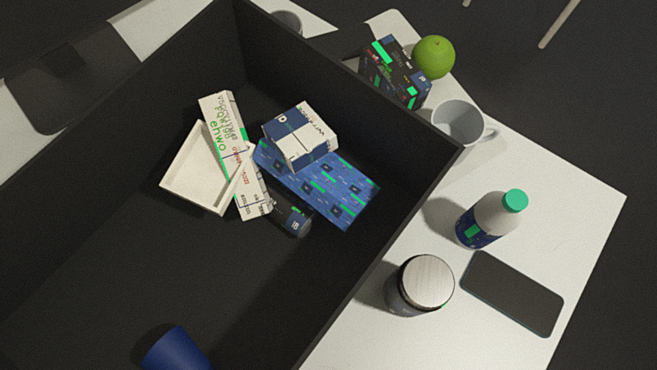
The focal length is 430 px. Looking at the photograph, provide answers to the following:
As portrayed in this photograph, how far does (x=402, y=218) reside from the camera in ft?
2.39

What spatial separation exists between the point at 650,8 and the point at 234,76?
83.68 inches

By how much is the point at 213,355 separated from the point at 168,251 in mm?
179

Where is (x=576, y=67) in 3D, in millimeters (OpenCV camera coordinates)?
(1065, -505, 1846)

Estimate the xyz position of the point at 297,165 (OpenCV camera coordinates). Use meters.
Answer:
(-0.042, -0.026, 0.581)

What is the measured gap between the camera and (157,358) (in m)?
0.58

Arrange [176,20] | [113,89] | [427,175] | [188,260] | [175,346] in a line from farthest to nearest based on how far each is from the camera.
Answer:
1. [176,20]
2. [188,260]
3. [427,175]
4. [175,346]
5. [113,89]

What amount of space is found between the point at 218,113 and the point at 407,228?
0.36 meters

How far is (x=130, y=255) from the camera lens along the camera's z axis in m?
0.69

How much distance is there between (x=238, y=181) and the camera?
63.9 cm

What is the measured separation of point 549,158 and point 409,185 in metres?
0.28

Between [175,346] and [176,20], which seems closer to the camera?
[175,346]

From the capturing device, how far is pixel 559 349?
1.45m

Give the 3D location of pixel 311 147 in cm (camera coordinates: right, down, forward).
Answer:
(-2.3, -5.0, 57.6)

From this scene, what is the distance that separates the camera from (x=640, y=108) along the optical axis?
1783mm

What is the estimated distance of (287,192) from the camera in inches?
27.07

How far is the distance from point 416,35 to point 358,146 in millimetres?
295

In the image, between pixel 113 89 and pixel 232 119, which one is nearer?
pixel 113 89

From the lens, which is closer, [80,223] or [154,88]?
[154,88]

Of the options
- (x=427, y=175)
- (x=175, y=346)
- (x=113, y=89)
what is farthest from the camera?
(x=427, y=175)

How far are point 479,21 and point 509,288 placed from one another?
1566 mm

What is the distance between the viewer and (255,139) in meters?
0.77

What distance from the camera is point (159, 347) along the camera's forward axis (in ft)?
1.91
